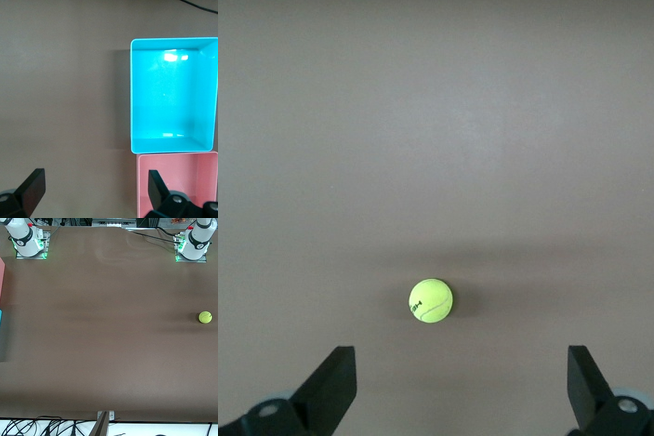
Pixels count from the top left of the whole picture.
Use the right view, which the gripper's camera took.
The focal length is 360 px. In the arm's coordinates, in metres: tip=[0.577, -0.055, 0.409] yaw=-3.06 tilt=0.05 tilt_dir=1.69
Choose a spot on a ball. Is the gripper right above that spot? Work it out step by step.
Ball: pixel (431, 302)
Where the gripper would land: (479, 218)
Gap right in the picture ≈ -0.072 m
Gap up in the picture ≈ -0.115 m
Picture right, in the arm's axes = (cos(yaw), sin(yaw)) = (cos(-3.06), sin(-3.06)) = (-0.997, -0.082)
Picture up, in the arm's axes = (-sin(yaw), cos(yaw)) = (0.082, -0.997)
Move = gap right × picture right + gap up × picture up = -0.072 × (-0.997, -0.082) + (-0.115) × (0.082, -0.997) = (0.062, 0.121) m
New position = tip + move = (0.577, -0.055) + (0.062, 0.121) = (0.639, 0.066) m
Length of the move = √(0.062² + 0.121²) = 0.136 m
Lined up (within 0.02 m)? 0.136 ≥ 0.02, so no
